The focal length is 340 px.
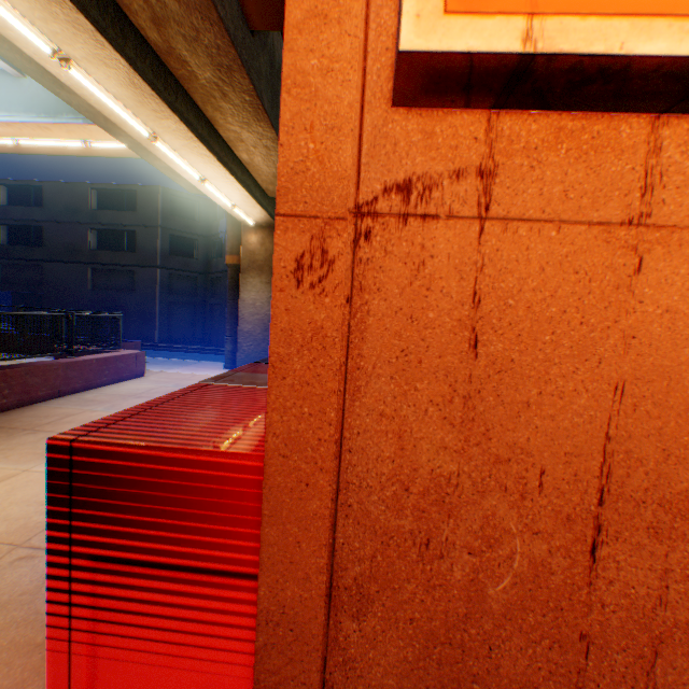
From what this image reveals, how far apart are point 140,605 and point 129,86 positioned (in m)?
7.56

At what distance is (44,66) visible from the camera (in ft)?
17.8

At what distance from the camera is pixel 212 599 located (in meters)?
1.22

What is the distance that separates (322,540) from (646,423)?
37.4 inches

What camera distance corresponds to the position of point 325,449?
987 millimetres

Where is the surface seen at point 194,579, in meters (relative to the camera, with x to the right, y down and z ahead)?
(-0.53, 0.84, 1.22)

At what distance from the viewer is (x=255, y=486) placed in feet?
3.89

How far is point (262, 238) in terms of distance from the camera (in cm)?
1426

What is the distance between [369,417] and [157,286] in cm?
2944

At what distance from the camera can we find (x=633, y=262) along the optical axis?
900mm

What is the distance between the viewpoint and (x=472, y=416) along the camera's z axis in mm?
954

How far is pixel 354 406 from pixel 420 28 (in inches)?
34.6

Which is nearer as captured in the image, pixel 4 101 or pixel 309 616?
pixel 309 616

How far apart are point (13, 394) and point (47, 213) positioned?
87.1 feet

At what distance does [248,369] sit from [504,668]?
2461 mm

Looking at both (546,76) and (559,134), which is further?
(559,134)

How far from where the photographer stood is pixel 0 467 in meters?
5.11

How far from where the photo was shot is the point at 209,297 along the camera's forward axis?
28.4 meters

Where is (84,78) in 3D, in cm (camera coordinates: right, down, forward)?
(-426, -436, 564)

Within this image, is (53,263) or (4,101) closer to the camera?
(4,101)

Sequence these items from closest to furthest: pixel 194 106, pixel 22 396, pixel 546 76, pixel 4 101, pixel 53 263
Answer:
pixel 546 76 < pixel 194 106 < pixel 22 396 < pixel 4 101 < pixel 53 263

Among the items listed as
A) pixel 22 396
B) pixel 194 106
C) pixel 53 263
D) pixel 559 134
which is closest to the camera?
pixel 559 134

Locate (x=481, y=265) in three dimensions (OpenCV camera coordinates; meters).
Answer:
(0.37, -0.21, 0.93)
